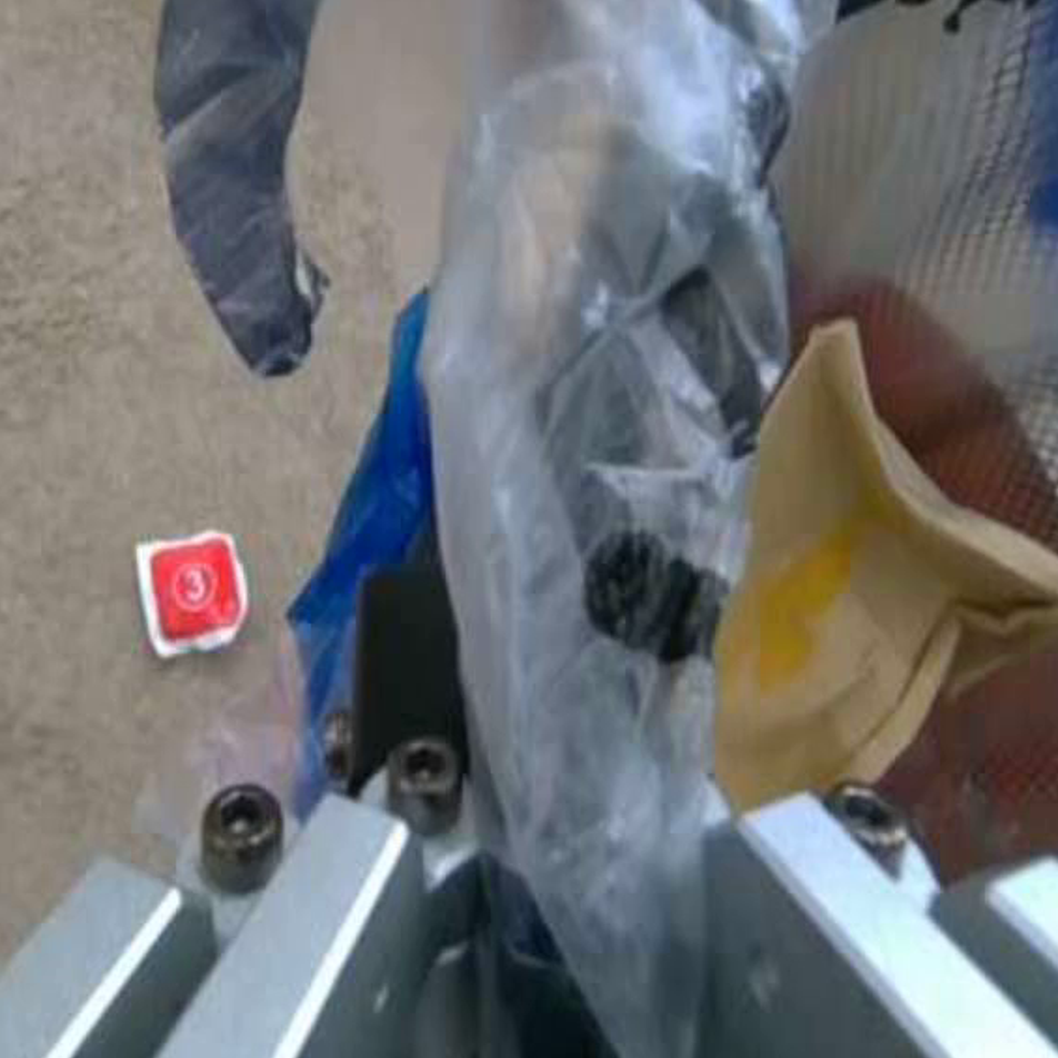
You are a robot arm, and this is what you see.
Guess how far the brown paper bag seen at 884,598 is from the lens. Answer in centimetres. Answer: Maybe 18.2 cm.
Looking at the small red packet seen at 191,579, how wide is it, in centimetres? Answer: Maybe 4.9 cm.
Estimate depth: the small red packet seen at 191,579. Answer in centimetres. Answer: That's 43.7 cm.
